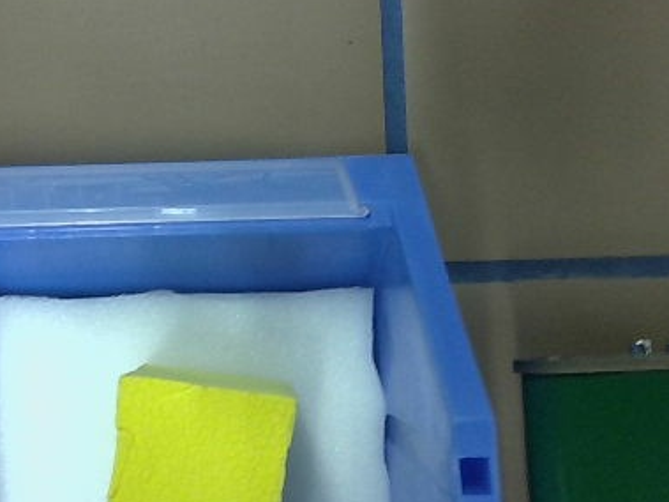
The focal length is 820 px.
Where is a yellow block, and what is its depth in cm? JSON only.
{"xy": [198, 476], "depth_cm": 26.5}
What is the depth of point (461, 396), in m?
0.23
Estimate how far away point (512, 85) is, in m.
0.37
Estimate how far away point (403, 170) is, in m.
0.31
